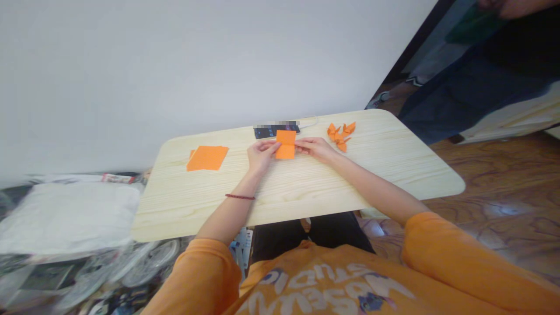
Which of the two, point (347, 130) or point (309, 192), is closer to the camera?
point (309, 192)

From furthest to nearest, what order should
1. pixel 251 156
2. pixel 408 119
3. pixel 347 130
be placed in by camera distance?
pixel 408 119, pixel 347 130, pixel 251 156

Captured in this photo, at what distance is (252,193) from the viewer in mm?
315

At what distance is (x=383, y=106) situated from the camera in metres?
1.199

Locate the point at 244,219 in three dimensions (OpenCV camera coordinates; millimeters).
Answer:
(-81, 172, 298)

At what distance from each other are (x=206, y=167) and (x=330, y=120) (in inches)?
16.83

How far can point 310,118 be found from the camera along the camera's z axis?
0.475 metres

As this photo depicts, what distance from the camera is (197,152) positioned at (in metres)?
0.437

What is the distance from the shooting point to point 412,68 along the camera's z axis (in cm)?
102.6

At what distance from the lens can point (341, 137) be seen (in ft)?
1.350

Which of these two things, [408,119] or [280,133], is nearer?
[280,133]

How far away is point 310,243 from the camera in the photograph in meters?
0.395

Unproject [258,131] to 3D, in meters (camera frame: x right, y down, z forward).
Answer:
(-0.078, -0.119, 0.454)

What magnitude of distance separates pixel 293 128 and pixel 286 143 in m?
0.125

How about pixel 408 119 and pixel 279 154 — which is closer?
pixel 279 154

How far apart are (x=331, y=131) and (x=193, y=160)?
1.427 ft

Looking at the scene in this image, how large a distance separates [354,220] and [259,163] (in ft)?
1.259

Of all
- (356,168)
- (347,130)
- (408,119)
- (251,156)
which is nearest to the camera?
(356,168)

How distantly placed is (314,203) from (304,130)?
0.289 meters

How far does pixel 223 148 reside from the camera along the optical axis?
0.436 metres

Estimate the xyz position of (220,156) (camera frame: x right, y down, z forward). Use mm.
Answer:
(-188, -9, 420)

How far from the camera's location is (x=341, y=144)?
40.0cm

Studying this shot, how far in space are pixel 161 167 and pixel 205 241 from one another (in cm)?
32.3
